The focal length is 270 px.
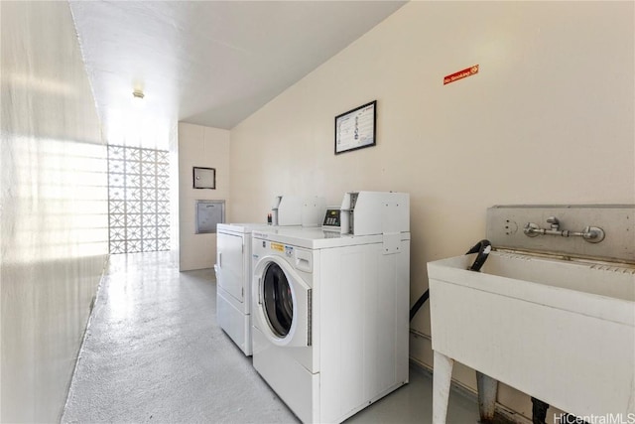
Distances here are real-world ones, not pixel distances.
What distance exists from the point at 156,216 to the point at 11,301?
7269mm

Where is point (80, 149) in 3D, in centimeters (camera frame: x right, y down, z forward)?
(-217, -57, 246)

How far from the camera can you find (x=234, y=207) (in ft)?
17.2

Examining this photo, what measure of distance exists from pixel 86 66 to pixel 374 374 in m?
3.96

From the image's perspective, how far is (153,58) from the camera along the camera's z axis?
2.72 m

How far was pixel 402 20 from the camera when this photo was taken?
205cm

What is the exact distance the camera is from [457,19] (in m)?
1.71

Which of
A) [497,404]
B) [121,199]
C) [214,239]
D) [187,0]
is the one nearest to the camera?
[497,404]

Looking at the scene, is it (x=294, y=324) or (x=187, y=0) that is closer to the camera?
(x=294, y=324)

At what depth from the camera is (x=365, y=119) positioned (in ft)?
7.66

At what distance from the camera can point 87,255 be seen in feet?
9.43

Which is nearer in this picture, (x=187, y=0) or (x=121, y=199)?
(x=187, y=0)

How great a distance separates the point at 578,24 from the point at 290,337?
209 centimetres

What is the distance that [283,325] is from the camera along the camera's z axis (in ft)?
5.87

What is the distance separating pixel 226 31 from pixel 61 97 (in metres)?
1.32

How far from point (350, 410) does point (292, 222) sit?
56.8 inches

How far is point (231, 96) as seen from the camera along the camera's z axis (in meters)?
3.69

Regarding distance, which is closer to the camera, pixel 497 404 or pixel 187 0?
pixel 497 404

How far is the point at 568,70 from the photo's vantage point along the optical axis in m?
1.28

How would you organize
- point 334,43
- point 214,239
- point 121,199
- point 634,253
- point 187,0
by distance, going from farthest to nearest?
point 121,199 → point 214,239 → point 334,43 → point 187,0 → point 634,253

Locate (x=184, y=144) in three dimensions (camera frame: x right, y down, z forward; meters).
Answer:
(-2.45, -1.24, 4.94)

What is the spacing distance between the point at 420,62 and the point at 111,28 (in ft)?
8.28

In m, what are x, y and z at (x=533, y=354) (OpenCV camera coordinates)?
(0.70, 0.47, 0.88)
